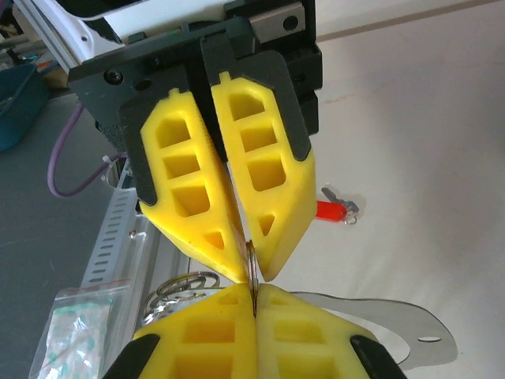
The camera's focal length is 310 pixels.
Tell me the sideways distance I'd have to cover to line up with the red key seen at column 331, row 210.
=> Right 83 mm
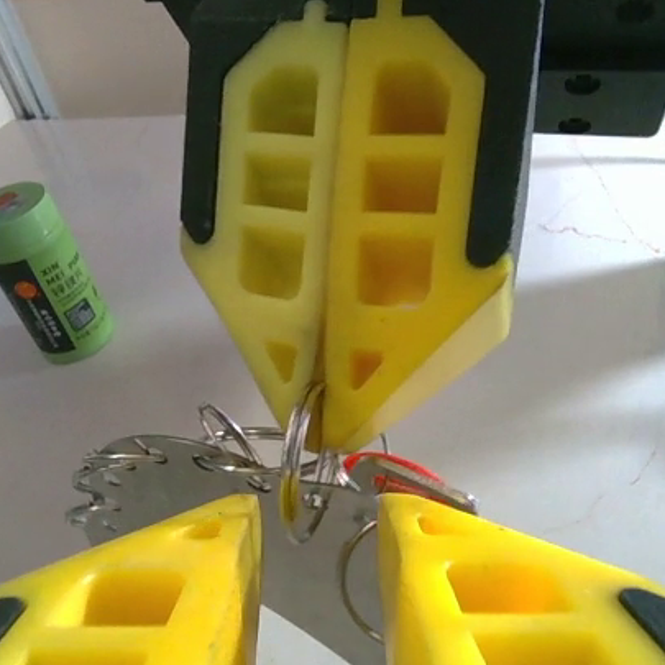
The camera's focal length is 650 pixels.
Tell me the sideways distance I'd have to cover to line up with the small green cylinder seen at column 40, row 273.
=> Left 157 mm
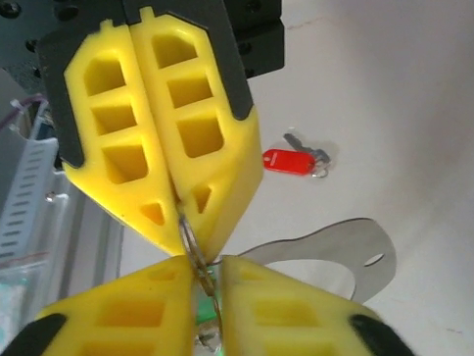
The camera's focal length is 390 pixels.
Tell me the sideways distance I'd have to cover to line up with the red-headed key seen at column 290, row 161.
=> Right 72 mm
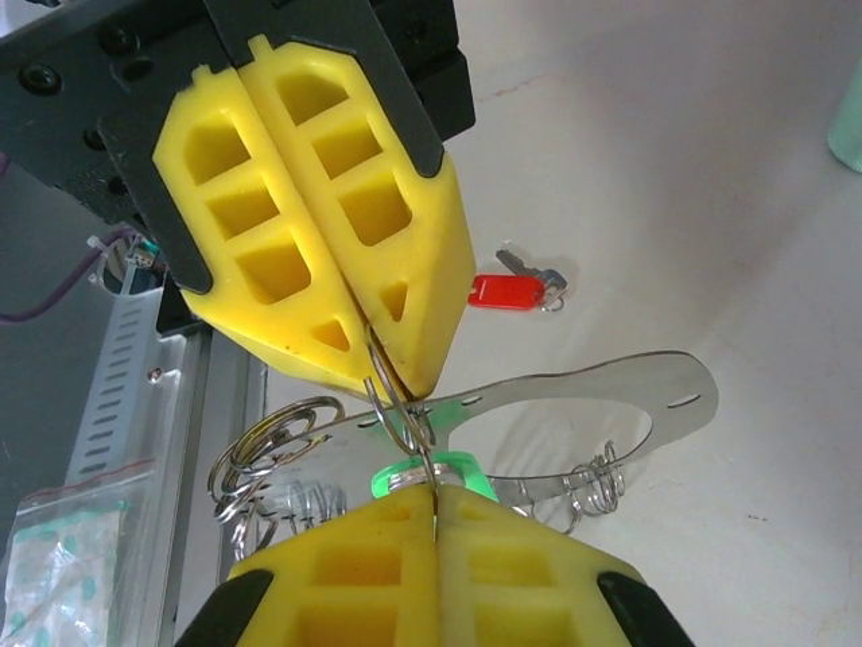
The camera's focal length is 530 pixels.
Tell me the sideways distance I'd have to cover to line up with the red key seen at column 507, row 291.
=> Right 42 mm
